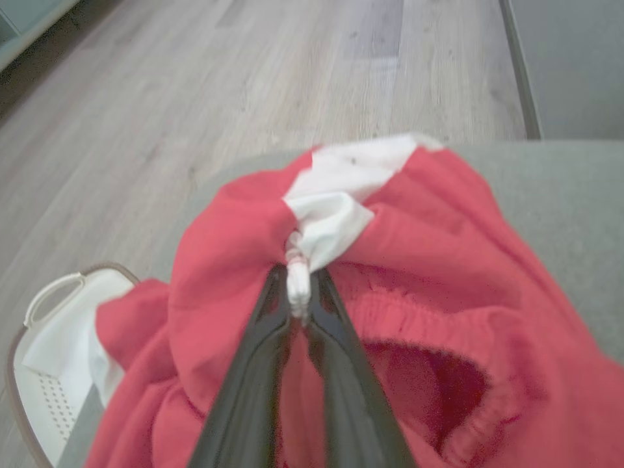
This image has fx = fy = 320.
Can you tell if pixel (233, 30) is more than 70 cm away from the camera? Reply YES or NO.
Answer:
YES
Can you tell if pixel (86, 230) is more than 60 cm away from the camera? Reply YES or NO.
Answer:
YES
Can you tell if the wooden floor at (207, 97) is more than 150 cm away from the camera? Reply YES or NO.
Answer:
NO
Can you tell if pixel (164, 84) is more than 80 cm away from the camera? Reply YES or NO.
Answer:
YES
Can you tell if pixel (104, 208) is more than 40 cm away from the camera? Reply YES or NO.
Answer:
YES
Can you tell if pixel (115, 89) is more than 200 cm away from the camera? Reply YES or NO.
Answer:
NO
